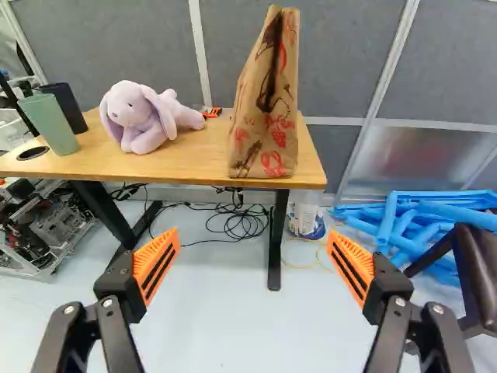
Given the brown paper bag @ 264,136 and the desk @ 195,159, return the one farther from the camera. the desk
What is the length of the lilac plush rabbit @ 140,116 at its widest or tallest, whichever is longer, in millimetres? about 254 millimetres
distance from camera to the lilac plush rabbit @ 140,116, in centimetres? about 53.7 centimetres
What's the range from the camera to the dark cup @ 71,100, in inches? about 25.1 inches
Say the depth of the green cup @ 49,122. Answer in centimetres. about 51.4 centimetres
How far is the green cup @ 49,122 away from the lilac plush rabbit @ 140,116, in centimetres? about 26.8 centimetres
